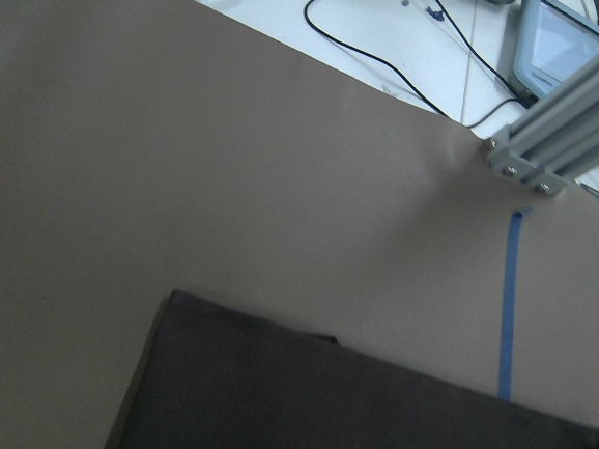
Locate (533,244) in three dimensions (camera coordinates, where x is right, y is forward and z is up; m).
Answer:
(0.182, 0.375, -0.015)

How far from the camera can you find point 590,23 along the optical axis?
2.337ft

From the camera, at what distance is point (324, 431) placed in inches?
10.23

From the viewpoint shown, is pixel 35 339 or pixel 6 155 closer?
pixel 35 339

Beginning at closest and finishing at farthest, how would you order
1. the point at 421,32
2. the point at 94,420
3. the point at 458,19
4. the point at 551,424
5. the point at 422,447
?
1. the point at 94,420
2. the point at 422,447
3. the point at 551,424
4. the point at 421,32
5. the point at 458,19

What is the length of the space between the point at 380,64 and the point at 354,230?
1.016 feet

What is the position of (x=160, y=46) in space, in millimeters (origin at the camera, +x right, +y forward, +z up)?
(-95, 329, 121)

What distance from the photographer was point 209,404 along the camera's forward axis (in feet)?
0.804

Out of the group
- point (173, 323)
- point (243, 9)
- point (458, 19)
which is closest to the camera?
point (173, 323)

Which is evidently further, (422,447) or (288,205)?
(288,205)

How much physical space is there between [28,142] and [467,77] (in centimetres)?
51.5

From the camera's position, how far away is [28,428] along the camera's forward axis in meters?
0.216

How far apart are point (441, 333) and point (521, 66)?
1.451 ft

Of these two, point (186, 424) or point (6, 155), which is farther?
point (6, 155)

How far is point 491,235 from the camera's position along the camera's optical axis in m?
0.363

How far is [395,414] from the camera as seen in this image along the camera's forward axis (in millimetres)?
278

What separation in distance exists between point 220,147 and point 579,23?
655 millimetres

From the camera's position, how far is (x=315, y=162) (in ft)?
1.096

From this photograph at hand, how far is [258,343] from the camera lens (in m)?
0.267

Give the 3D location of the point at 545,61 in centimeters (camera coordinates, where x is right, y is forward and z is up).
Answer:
(32.3, 63.2, 21.3)

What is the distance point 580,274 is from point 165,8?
373mm

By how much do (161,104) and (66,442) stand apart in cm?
20.0

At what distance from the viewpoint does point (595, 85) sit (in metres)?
0.305
